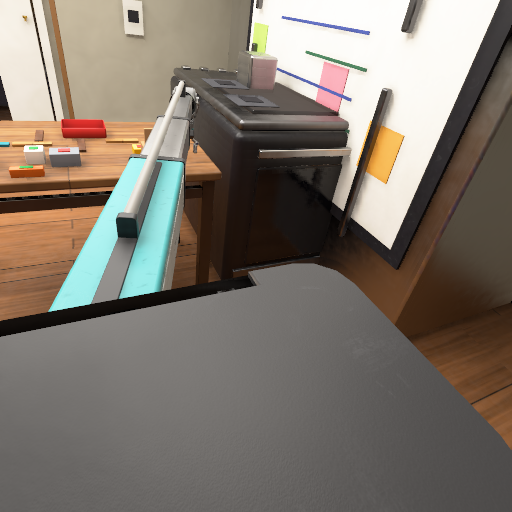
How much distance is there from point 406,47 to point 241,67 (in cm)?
99.4

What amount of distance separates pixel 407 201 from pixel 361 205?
28.7 centimetres

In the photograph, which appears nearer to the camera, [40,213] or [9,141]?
[9,141]

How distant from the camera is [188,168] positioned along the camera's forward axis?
56.08 inches

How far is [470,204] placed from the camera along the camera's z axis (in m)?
1.355

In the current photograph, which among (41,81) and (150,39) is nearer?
(41,81)

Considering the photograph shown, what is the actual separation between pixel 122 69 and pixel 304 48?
245.7cm

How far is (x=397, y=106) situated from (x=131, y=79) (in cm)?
321.4

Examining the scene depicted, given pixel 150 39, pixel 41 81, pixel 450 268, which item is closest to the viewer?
pixel 450 268

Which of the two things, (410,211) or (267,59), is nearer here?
(410,211)

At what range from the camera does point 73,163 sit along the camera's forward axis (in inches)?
50.80

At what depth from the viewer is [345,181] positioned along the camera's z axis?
1.827 metres

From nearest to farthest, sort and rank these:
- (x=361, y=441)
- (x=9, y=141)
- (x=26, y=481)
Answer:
(x=26, y=481)
(x=361, y=441)
(x=9, y=141)

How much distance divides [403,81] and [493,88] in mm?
368

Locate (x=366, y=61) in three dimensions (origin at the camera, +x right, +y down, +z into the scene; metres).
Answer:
(0.509, -0.896, 1.576)

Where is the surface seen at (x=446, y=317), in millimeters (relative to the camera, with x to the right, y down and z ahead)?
(1080, 349, 1940)

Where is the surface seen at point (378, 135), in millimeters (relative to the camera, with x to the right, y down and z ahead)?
(561, -552, 1568)

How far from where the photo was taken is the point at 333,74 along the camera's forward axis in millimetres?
1781

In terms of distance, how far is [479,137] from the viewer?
3.943 feet

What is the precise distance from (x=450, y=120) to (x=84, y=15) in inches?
138.75

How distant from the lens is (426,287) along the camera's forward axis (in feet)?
5.312

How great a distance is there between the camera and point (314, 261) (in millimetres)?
2197

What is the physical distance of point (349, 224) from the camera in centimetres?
185.7
